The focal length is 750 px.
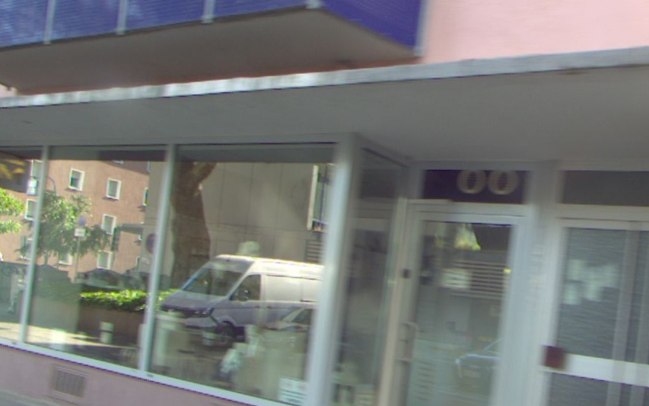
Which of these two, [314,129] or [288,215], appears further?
[288,215]

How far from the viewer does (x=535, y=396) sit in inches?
213

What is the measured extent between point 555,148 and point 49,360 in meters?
5.59

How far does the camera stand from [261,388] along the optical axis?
22.4ft

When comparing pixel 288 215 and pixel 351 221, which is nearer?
pixel 351 221

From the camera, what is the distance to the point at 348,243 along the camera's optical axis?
234 inches

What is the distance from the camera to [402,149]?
6.24m

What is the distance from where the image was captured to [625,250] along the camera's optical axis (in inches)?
204

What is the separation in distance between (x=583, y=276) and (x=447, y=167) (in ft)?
5.02

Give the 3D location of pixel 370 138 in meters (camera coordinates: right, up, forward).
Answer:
(0.38, 0.48, 6.03)

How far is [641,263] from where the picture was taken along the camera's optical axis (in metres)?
5.04

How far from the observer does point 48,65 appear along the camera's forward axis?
7921mm

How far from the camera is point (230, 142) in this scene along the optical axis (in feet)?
22.5

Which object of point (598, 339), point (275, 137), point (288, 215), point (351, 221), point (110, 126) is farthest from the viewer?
point (288, 215)

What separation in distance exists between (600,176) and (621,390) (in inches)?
60.8

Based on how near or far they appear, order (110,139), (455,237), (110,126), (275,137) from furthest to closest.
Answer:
(455,237), (110,139), (110,126), (275,137)

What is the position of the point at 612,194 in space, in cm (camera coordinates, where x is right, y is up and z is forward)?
(212, 8, 536)

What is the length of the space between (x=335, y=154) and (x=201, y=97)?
1.04 m

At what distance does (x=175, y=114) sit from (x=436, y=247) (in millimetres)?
4869

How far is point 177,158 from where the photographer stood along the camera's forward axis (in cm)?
737

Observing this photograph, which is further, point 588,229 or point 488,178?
point 488,178

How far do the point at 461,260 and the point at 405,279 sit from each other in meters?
3.25

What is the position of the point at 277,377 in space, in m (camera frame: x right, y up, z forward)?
(-0.42, -1.52, 6.85)
